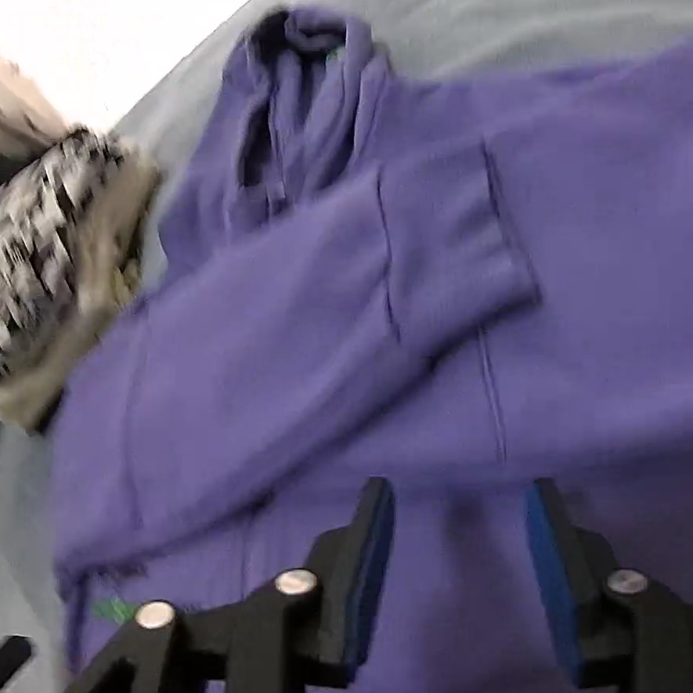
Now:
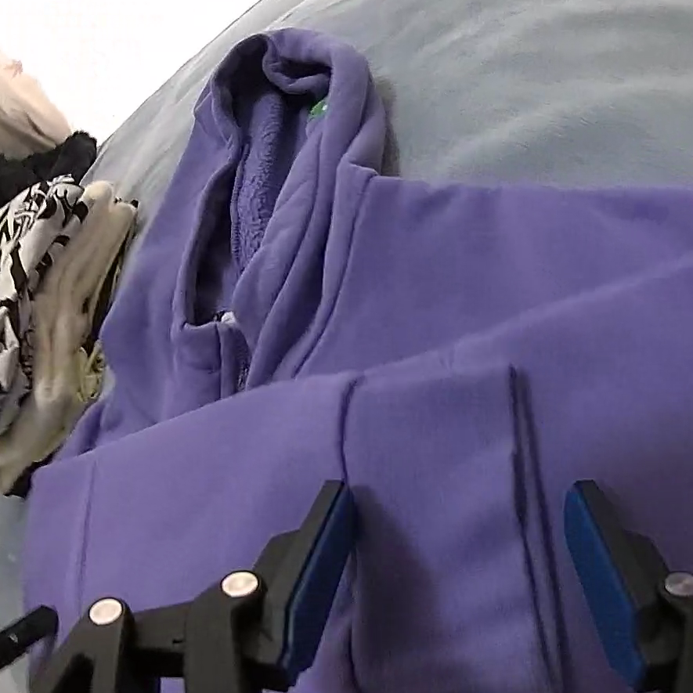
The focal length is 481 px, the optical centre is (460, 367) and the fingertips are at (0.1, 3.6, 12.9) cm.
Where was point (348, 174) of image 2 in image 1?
[370, 78]
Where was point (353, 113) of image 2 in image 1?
[365, 52]
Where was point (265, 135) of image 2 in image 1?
[291, 78]
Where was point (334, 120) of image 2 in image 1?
[353, 55]
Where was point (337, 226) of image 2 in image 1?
[364, 107]
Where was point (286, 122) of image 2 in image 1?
[304, 71]
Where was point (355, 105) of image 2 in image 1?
[365, 47]
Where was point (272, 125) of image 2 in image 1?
[295, 71]
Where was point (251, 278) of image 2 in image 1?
[297, 152]
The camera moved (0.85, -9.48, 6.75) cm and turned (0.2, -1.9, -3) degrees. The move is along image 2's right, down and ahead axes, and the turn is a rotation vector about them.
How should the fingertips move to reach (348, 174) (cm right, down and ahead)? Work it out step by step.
Same point in image 1: (370, 78)
Lens distortion: too large to triangulate
Estimated depth ~ 18.2 cm
Right of the camera ~ -4.6 cm
Down from the camera ~ -7.9 cm
From the fingertips = (right, down, depth) - fingertips = (-4.6, -7.9, 18.2) - (0.1, 3.6, 12.9) = (-4.7, -11.5, 5.3) cm
Between the fingers? no
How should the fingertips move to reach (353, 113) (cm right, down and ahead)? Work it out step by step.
Same point in image 1: (365, 52)
Lens distortion: too large to triangulate
Estimated depth ~ 21.7 cm
Right of the camera ~ -5.5 cm
Down from the camera ~ -13.0 cm
From the fingertips = (right, down, depth) - fingertips = (-5.5, -13.0, 21.7) - (0.1, 3.6, 12.9) = (-5.6, -16.6, 8.8) cm
Between the fingers? no
